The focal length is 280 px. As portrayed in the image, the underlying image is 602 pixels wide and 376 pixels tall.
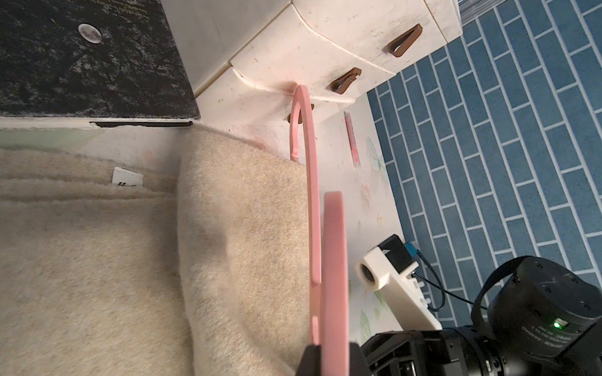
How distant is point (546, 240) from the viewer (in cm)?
53.3

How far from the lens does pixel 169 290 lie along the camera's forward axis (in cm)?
22.5

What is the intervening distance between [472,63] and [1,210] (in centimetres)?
78.9

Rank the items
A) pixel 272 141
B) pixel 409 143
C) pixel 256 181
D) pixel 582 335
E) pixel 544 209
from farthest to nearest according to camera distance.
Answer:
pixel 409 143 > pixel 544 209 > pixel 272 141 > pixel 256 181 > pixel 582 335

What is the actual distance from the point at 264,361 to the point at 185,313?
0.075 metres

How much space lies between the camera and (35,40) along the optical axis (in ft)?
0.689

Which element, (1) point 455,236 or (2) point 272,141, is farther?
(1) point 455,236

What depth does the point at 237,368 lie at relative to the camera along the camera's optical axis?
183 millimetres

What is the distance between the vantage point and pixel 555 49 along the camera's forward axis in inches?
20.98

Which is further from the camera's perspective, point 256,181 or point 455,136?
point 455,136

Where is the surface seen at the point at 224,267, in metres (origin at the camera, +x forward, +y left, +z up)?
(0.226, 0.058, -0.057)

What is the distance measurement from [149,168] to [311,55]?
17.1cm

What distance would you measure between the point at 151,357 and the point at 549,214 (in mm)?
704

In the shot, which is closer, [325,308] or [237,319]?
[325,308]

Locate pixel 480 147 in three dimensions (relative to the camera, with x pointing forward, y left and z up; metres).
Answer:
(0.617, -0.424, 0.087)

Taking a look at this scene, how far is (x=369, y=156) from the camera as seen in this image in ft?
2.082

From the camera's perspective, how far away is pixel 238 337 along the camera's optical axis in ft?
0.640

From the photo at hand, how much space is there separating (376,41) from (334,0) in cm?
8.8

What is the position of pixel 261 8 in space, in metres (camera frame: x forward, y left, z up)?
(0.229, 0.031, 0.134)

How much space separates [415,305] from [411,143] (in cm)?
54.3

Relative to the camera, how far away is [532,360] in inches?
7.93

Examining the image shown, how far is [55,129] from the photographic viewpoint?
0.219 m

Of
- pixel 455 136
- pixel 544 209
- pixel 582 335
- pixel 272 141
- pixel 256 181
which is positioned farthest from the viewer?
pixel 455 136
